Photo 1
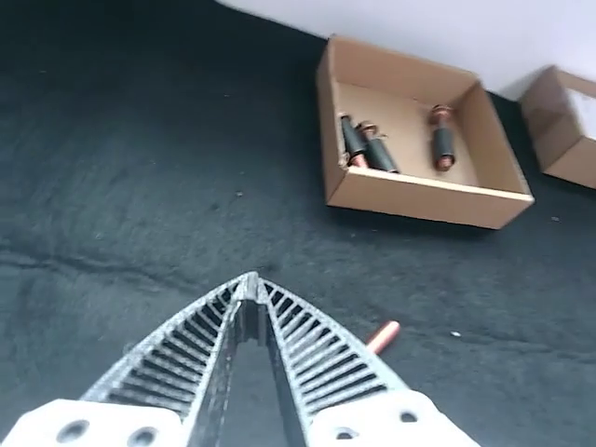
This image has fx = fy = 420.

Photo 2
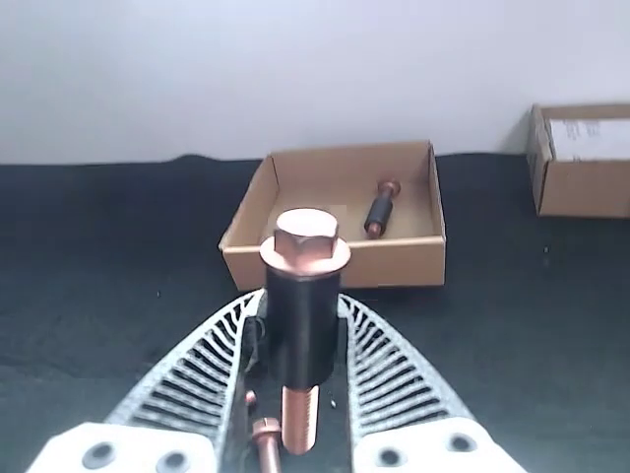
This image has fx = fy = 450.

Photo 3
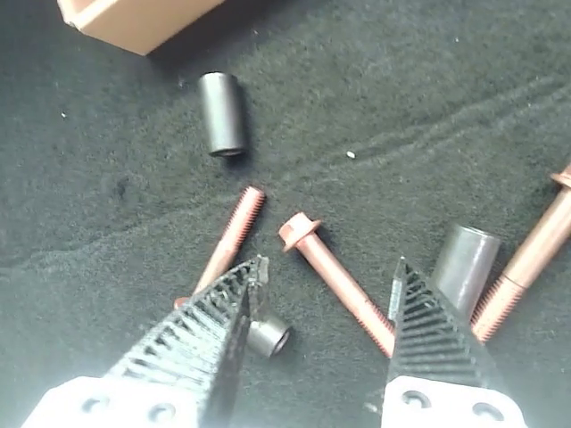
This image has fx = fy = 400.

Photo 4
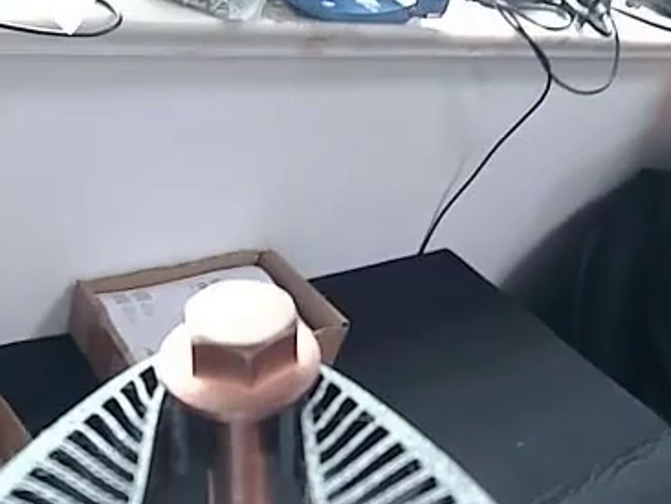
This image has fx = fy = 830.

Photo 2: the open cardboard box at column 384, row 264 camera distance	30.1 cm.
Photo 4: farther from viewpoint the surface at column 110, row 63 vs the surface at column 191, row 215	The surface at column 191, row 215.
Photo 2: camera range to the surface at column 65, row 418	27.5 cm.
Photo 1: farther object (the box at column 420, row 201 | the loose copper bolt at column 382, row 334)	The box.
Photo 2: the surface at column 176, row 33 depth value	45.8 cm.
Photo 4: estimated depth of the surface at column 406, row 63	70.2 cm.
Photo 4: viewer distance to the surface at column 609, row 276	101.5 cm.
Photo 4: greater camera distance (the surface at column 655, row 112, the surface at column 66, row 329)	The surface at column 655, row 112.
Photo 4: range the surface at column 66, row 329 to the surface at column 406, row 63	35.2 cm.
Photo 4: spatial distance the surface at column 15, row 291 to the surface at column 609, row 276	70.2 cm.
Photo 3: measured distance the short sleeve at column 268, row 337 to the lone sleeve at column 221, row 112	10.3 cm.
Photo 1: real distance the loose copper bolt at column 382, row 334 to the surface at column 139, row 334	12.9 cm.
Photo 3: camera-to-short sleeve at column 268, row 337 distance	17.8 cm.
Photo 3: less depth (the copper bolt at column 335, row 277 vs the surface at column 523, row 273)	The surface at column 523, row 273.
